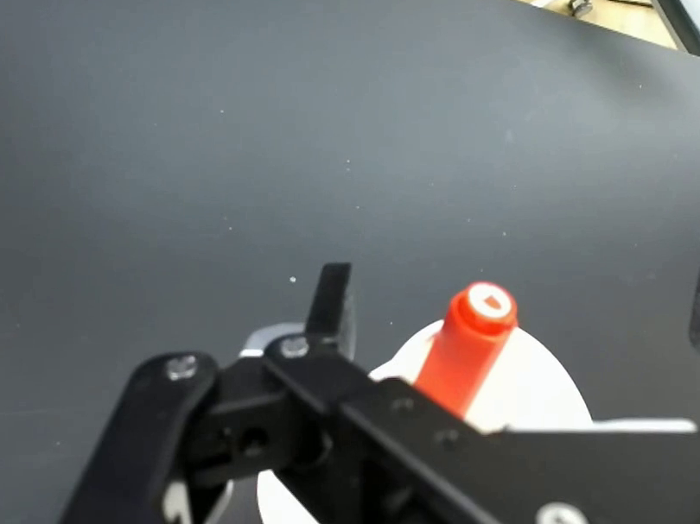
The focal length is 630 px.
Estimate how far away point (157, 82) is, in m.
0.28
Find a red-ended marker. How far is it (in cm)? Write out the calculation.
Pixel: (480, 319)
Edge pixels: (440, 329), (494, 360)
Size in pixels = √((494 − 440)² + (360 − 329)²) = 62 px
True size ≈ 1.4 cm
Distance from the camera = focal length × true size ÷ size in pixels = 630 × 1.4 ÷ 62 = 14.2 cm
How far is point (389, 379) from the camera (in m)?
0.10
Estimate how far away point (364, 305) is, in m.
0.30
